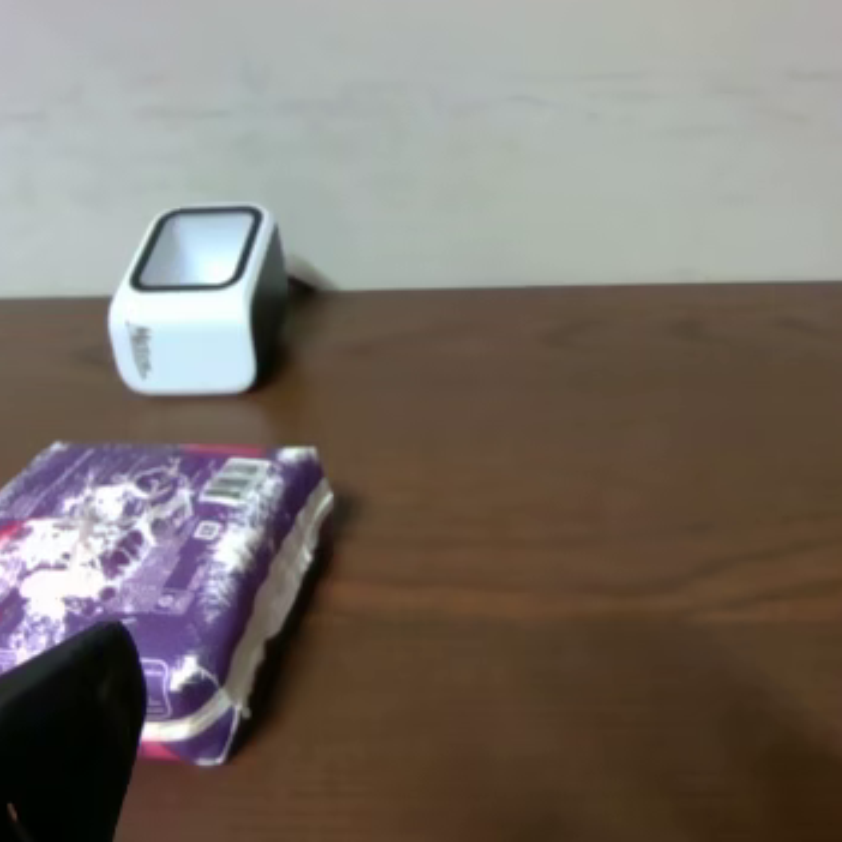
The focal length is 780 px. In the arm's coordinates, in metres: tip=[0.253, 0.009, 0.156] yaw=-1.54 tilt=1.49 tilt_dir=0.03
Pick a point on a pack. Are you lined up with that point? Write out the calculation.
Pack: at (97, 588)
Going straight down, the gripper lands: below the image
Gap right in the image ~ -0.146 m
Gap up in the image ~ 0.130 m
Image right, in the arm's axes = (cos(yaw), sin(yaw)) = (cos(-1.54), sin(-1.54)) = (0.031, -1.000)
Image up, in the arm's axes = (-sin(yaw), cos(yaw)) = (1.000, 0.031)
Move = gap right * image right + gap up * image up = -0.146 * (0.031, -1.000) + 0.130 * (1.000, 0.031) = (0.125, 0.150) m
New position = tip + move = (0.253, 0.009) + (0.125, 0.150) = (0.378, 0.159) m
Distance to move = sqrt(0.125**2 + 0.150**2) = 0.195 m
Lined up (within 0.02 m)? 0.195 >= 0.02, so no
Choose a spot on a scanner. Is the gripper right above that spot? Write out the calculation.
Scanner: at (202, 296)
Going straight down, the gripper lands: below the image
Gap right in the image ~ -0.192 m
Gap up in the image ~ 0.363 m
Image right, in the arm's axes = (cos(yaw), sin(yaw)) = (cos(-1.54), sin(-1.54)) = (0.031, -1.000)
Image up, in the arm's axes = (-sin(yaw), cos(yaw)) = (1.000, 0.031)
Move = gap right * image right + gap up * image up = -0.192 * (0.031, -1.000) + 0.363 * (1.000, 0.031) = (0.357, 0.203) m
New position = tip + move = (0.253, 0.009) + (0.357, 0.203) = (0.610, 0.212) m
Distance to move = sqrt(0.357**2 + 0.203**2) = 0.411 m
Lined up (within 0.02 m)? 0.411 >= 0.02, so no
